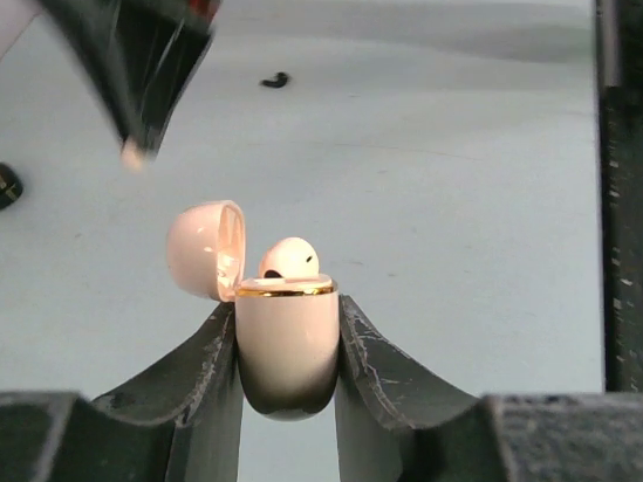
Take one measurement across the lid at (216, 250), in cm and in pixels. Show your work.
True size ≈ 1.8 cm
Endpoints: (166, 250), (245, 250)
Size in the image = 245 − 166 = 79 px
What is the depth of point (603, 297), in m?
0.380
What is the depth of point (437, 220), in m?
0.435
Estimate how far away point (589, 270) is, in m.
0.393
